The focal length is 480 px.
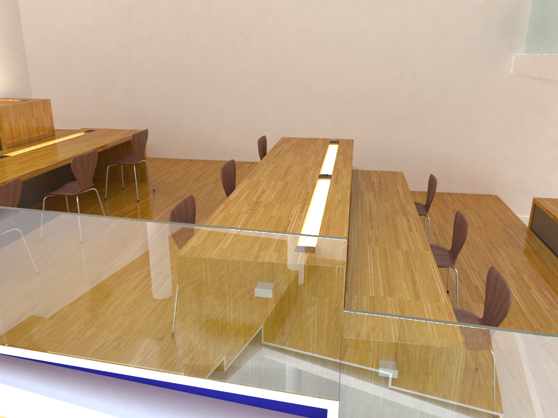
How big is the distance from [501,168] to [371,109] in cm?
185

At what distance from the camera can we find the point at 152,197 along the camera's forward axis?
510 cm

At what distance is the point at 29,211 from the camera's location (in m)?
2.23

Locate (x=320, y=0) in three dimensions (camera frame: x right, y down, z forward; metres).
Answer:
(0.52, -2.60, 6.00)

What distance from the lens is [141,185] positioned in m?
5.55

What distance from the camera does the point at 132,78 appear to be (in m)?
6.68

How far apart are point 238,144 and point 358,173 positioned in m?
2.33

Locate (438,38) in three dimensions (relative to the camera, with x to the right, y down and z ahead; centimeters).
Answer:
(196, -209, 593)

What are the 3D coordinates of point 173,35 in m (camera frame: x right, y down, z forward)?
(-1.41, -2.30, 6.42)

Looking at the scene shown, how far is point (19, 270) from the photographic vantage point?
2.35 metres

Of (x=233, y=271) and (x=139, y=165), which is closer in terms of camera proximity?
(x=233, y=271)

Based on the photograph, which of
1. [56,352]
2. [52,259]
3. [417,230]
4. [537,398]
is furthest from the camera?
[417,230]

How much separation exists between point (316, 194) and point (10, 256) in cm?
179

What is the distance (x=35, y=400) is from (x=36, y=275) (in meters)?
0.72

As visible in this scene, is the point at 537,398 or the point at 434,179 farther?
the point at 434,179

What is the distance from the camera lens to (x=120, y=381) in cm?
267

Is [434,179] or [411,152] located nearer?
[434,179]

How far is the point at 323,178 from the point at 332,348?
66.9 inches

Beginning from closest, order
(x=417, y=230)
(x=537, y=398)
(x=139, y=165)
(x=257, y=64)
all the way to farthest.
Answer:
1. (x=537, y=398)
2. (x=417, y=230)
3. (x=139, y=165)
4. (x=257, y=64)

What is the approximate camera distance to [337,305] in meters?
2.01

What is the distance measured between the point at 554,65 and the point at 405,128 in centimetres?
198

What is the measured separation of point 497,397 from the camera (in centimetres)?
196

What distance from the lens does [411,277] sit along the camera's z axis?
268 centimetres
